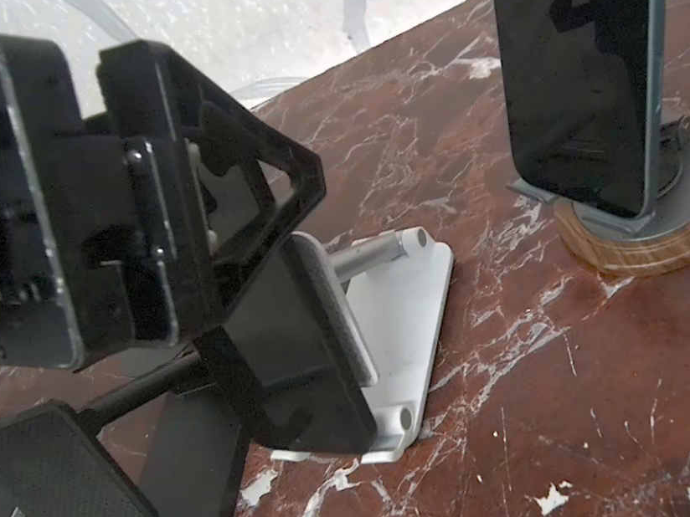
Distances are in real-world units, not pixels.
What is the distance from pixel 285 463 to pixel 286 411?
52mm

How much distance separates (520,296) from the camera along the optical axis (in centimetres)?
26.5

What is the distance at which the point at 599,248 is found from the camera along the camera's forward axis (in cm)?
24.2

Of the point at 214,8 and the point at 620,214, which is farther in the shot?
the point at 214,8

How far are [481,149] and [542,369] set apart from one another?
6.25 inches

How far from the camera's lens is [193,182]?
0.146m

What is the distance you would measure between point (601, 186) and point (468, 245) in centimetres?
10.9

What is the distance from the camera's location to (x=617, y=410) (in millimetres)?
204

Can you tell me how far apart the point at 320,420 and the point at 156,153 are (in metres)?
0.148

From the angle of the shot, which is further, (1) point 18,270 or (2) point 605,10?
(2) point 605,10

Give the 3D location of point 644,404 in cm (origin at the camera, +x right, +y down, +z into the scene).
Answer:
(11.6, 5.3, 19.8)

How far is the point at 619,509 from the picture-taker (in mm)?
183

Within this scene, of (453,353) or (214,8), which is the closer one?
(453,353)

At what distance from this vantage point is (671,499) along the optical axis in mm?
174

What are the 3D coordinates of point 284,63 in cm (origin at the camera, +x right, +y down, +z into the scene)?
(-5.2, -18.0, 60.3)

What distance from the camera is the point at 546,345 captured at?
240mm

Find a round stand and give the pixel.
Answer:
(656,221)

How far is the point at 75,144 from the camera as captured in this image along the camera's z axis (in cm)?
13.9
